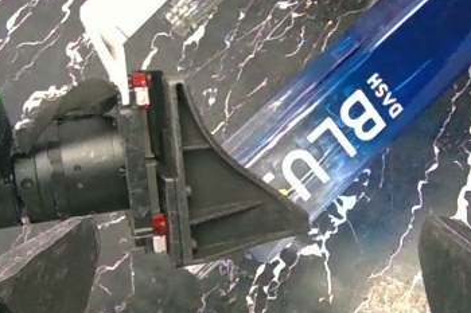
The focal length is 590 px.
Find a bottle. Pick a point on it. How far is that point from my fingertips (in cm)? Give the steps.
Where the fingertips would meet: at (257, 227), depth ≈ 14.9 cm
Bottle: at (349, 105), depth ≈ 34.6 cm
Forward = object depth − fingertip depth = 34.6 − 14.9 = 19.7 cm
Right of the fingertips ≈ 5.2 cm
Down from the fingertips ≈ -4.7 cm
Straight-line distance = √(forward² + right² + down²) = √(19.7² + 5.2² + (-4.7)²) = 20.9 cm
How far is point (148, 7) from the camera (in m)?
0.308
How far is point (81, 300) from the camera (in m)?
0.135
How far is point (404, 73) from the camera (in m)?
0.356
